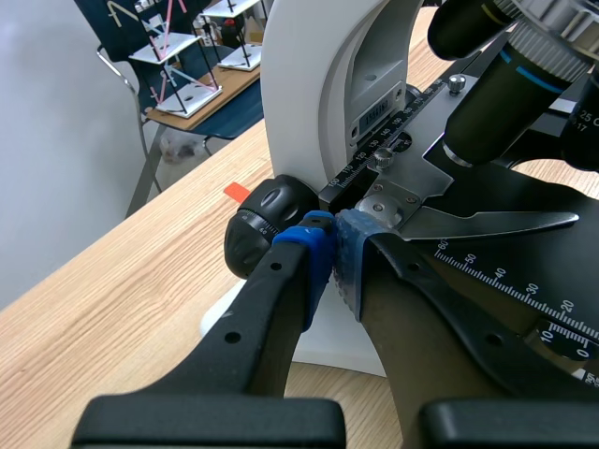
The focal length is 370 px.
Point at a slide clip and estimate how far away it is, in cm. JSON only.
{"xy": [468, 224], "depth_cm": 12.9}
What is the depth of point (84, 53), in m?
1.152
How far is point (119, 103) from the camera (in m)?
1.269
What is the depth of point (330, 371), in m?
0.287
